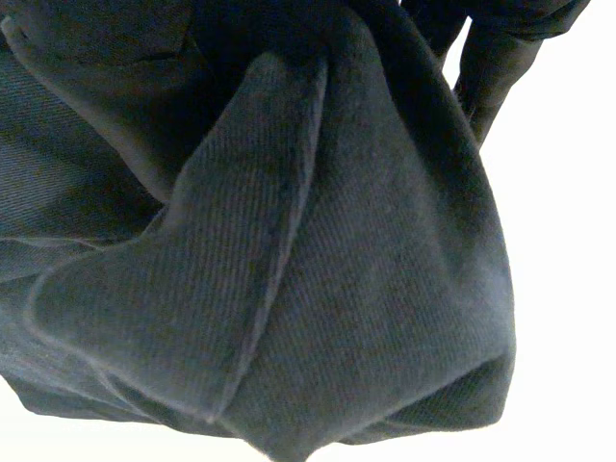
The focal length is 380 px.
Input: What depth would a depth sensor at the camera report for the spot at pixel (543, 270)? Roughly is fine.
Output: Close to 526 mm.
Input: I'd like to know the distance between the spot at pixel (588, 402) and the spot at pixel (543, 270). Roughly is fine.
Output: Approximately 173 mm.
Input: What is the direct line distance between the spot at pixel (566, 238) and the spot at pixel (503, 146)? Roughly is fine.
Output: Just about 160 mm.
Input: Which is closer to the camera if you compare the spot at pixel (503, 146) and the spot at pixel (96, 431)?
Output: Closer: the spot at pixel (96, 431)
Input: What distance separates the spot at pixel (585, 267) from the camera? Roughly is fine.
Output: I'd say 531 mm.
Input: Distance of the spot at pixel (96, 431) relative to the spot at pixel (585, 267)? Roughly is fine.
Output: Close to 677 mm.
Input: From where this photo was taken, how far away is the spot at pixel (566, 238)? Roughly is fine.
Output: 541 mm.
